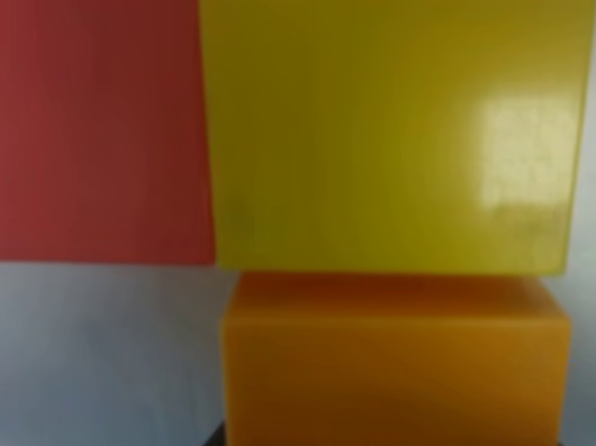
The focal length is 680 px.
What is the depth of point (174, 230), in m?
0.079
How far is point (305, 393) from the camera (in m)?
0.080
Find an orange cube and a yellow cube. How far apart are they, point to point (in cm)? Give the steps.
Orange cube: pixel (395, 401), depth ≈ 8.1 cm
Yellow cube: pixel (393, 135), depth ≈ 7.2 cm
Gap across the image ≈ 3.0 cm
Depth gap = 8.1 - 7.2 = 0.9 cm
Straight-line distance = √(gap across the image² + depth gap²) = √(3.0² + 0.9²) = 3.1 cm
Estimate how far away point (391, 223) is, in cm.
7.5
